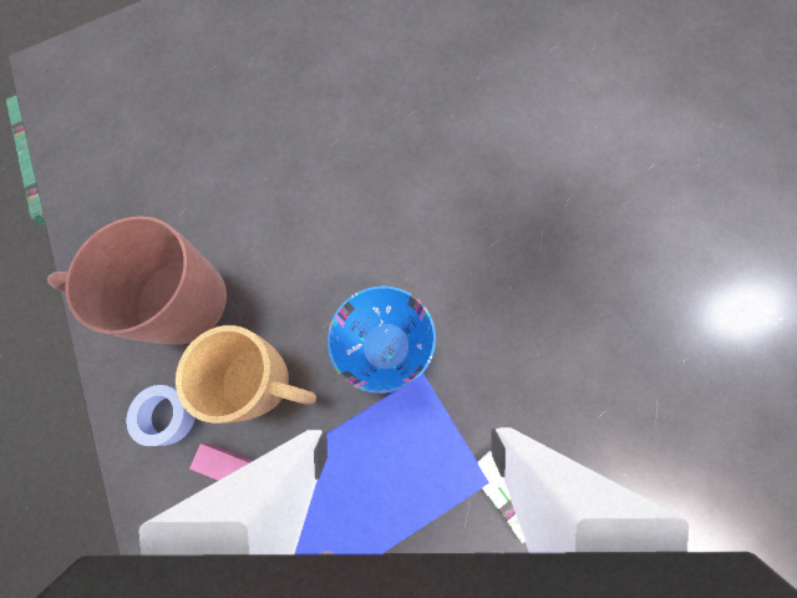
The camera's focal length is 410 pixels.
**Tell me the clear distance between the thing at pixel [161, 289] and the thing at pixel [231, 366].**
Approx. 26 mm.

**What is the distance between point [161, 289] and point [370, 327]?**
Approx. 207 mm.

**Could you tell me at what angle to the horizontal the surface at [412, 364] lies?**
Approx. 56°.

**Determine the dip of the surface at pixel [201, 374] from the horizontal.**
Approx. 86°.

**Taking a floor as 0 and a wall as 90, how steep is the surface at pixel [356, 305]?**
Approx. 64°.

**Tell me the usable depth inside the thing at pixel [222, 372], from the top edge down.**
Approx. 55 mm.

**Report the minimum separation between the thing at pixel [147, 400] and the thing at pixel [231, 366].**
Approx. 24 mm.

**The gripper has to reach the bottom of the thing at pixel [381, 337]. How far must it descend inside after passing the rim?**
Approx. 36 mm.

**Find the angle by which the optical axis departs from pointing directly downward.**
Approx. 18°.

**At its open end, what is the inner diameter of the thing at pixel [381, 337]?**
Approx. 83 mm.

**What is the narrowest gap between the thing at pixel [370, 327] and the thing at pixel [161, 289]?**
Approx. 112 mm.

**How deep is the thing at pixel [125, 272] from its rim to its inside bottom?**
Approx. 72 mm.

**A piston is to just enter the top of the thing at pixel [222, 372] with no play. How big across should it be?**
Approx. 63 mm.

